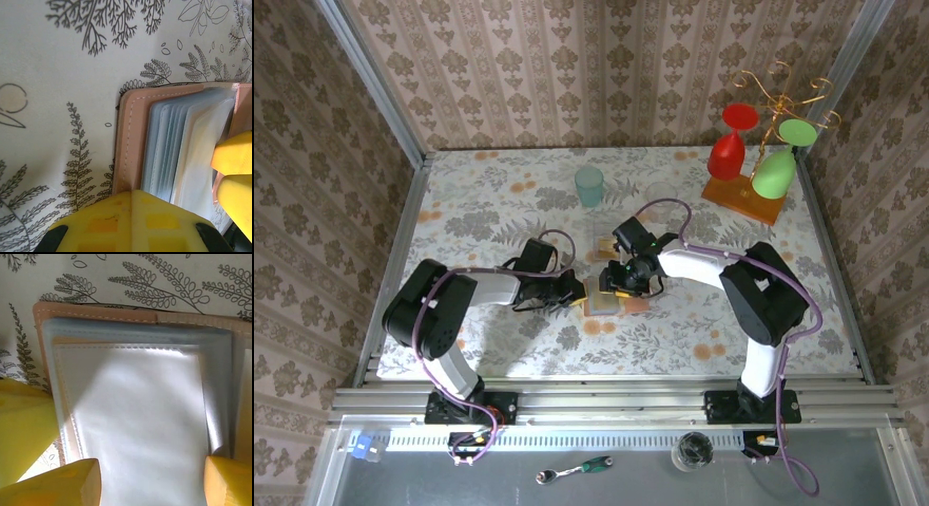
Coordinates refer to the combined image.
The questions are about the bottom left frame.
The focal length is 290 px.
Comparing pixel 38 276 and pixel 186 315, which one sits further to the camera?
pixel 38 276

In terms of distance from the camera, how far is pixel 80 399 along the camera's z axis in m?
0.11

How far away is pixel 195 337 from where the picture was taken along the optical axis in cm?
7.9

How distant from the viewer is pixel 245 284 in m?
0.07

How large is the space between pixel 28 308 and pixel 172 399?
7.8 centimetres

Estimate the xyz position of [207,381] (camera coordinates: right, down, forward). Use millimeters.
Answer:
(24, 1, 82)

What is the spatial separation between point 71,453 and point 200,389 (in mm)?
71

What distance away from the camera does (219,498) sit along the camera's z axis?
77 millimetres

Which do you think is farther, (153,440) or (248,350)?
(153,440)

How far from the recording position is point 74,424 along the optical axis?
118 millimetres

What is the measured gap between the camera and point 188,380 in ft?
0.28

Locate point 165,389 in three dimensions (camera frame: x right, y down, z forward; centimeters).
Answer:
(1.3, 0.3, 9.0)

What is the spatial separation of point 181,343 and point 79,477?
0.05 m

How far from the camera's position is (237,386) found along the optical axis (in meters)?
0.08

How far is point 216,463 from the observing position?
0.08m

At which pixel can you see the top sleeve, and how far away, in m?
[141,413], 0.098 m

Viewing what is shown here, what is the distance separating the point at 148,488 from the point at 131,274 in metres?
0.08
